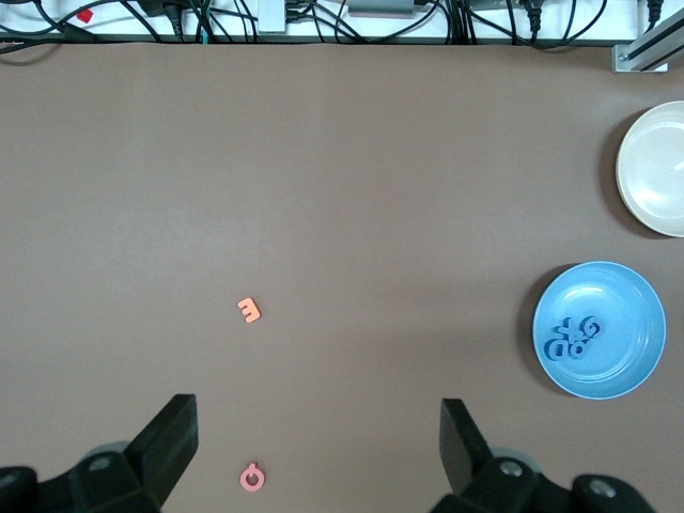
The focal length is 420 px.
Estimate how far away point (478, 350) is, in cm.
60.7
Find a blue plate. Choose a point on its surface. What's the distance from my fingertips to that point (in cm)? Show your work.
Where the fingertips would meet: at (319, 417), depth ≈ 16.4 cm
Blue plate: at (600, 315), depth ≈ 61.0 cm
Ahead = object depth - fingertip depth = 61.0 - 16.4 = 44.6 cm
Right of the fingertips ≈ 38.8 cm
Down from the fingertips ≈ 1.9 cm
Straight-line distance = √(ahead² + right² + down²) = √(44.6² + 38.8² + 1.9²) = 59.1 cm
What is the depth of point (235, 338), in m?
0.586
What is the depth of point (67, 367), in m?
0.573
